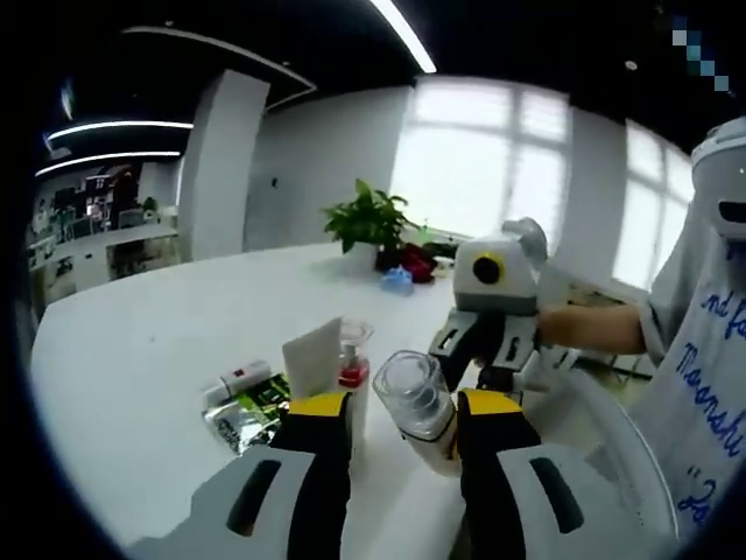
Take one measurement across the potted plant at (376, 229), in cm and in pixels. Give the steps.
Real span ~ 27.4 cm
Edges: (352, 201), (395, 250)
Span in pixels = sqrt((395 - 352)**2 + (250 - 201)**2) = 65 px
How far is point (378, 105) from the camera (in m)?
2.096
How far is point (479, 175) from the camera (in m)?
1.999
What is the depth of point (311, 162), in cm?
246.0
